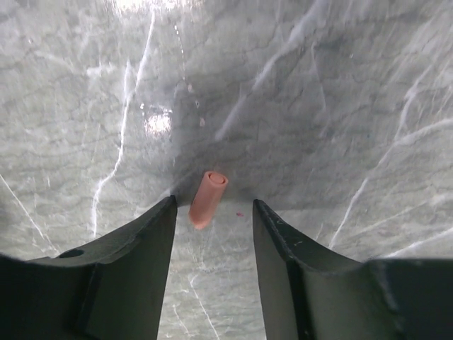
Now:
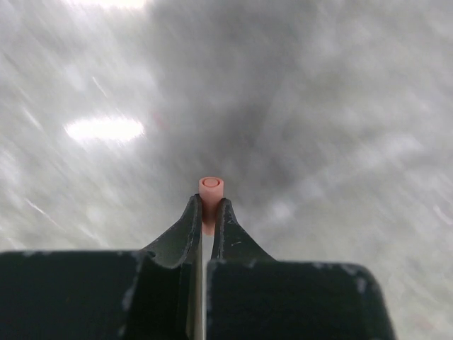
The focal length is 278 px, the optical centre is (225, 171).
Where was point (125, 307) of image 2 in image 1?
on the gripper
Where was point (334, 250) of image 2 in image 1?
hidden
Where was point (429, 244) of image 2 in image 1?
out of view
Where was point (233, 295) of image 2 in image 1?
on the gripper
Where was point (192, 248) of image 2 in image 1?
on the gripper
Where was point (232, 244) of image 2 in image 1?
on the gripper
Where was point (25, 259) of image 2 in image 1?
on the gripper
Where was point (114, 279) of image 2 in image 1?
on the gripper
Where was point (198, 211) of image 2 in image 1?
on the gripper
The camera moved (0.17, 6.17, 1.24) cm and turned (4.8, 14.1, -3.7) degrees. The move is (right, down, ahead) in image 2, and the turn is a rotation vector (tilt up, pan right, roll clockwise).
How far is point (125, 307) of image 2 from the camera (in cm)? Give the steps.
Same point in image 1: it moves with the camera, so can't triangulate
Depth ~ 3.4 cm
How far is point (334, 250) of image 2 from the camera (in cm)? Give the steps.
Same point in image 1: hidden, so can't triangulate
Depth ~ 19.9 cm
